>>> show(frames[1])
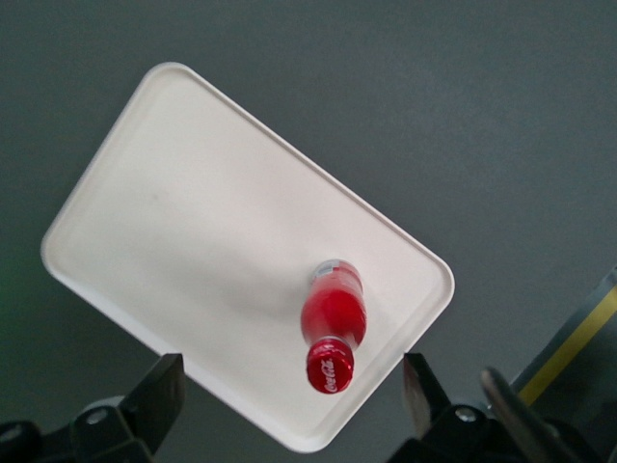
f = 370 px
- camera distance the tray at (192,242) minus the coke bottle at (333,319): 12 cm
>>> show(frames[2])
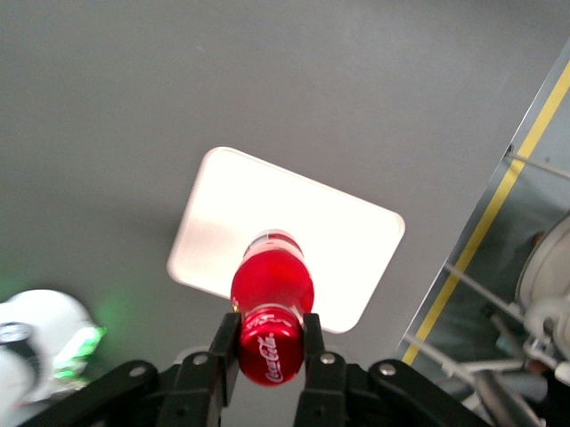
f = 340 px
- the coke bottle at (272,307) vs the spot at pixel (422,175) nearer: the coke bottle at (272,307)
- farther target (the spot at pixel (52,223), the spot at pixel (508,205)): the spot at pixel (508,205)
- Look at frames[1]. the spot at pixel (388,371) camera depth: 39 cm
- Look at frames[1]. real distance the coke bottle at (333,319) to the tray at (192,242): 19 cm
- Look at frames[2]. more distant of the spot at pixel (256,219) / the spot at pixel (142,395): the spot at pixel (256,219)
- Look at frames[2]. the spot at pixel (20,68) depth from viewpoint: 50 cm
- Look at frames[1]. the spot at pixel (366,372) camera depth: 40 cm
